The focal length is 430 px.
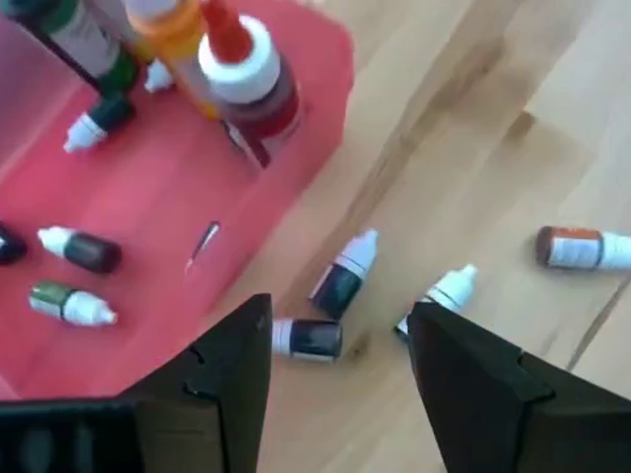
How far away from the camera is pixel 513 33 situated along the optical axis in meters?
0.242

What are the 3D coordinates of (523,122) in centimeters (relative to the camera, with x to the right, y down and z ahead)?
(11.1, -6.1, 22.9)

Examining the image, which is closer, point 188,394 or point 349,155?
point 188,394

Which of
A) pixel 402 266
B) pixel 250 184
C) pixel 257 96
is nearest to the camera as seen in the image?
pixel 257 96

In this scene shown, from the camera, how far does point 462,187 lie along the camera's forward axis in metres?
0.225

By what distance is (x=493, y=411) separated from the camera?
0.068 meters

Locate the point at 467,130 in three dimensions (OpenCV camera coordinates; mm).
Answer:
(82, -57, 232)

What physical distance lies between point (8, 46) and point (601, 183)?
0.326 m

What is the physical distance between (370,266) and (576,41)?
17.0cm

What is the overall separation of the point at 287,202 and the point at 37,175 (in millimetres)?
167

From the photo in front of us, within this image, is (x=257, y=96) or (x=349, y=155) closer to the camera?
(x=257, y=96)

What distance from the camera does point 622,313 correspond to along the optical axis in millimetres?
200

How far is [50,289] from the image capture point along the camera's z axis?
0.226m

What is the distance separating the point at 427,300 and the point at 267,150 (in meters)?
0.103

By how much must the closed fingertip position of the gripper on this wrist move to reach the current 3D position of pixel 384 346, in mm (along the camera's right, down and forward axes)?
(27, 35, 103)

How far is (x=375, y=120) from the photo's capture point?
0.792 feet

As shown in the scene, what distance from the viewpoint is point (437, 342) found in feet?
0.286

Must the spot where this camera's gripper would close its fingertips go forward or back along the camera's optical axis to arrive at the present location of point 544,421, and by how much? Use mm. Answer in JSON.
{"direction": "back", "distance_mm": 53}

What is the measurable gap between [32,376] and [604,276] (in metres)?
0.306

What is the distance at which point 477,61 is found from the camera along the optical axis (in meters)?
0.241

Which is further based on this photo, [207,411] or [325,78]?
[325,78]

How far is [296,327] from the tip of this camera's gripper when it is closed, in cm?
10.0

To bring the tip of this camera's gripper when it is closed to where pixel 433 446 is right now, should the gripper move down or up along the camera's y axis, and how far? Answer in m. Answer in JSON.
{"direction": "down", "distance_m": 0.078}

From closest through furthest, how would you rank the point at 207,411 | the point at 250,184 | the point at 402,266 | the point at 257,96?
the point at 207,411 < the point at 257,96 < the point at 402,266 < the point at 250,184

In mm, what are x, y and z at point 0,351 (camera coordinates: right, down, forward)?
(-184, 67, 241)

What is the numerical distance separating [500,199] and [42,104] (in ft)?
0.920

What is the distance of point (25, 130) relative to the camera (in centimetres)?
26.7
